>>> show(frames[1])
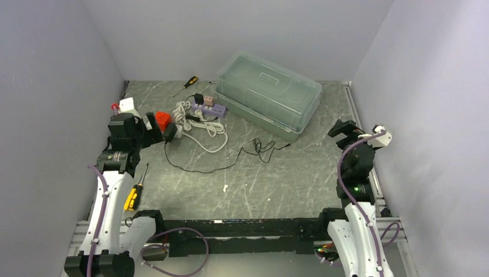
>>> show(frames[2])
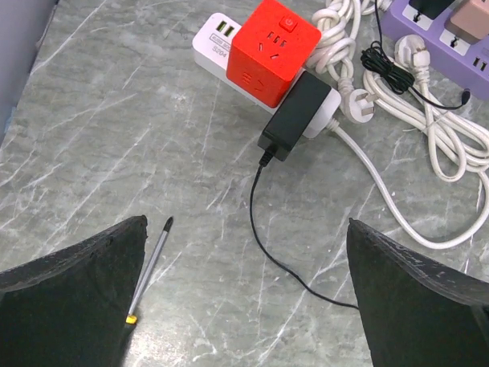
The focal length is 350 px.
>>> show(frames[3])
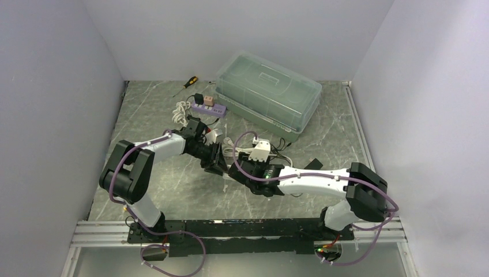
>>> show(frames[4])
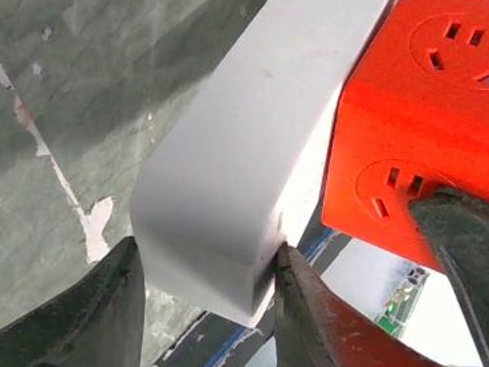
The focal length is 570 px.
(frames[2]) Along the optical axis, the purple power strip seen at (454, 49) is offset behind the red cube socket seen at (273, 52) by 8 centimetres.
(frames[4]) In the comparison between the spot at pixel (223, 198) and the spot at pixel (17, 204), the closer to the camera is the spot at pixel (223, 198).
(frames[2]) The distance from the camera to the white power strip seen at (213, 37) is 35 centimetres.
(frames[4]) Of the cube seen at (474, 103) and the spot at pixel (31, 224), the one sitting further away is the spot at pixel (31, 224).
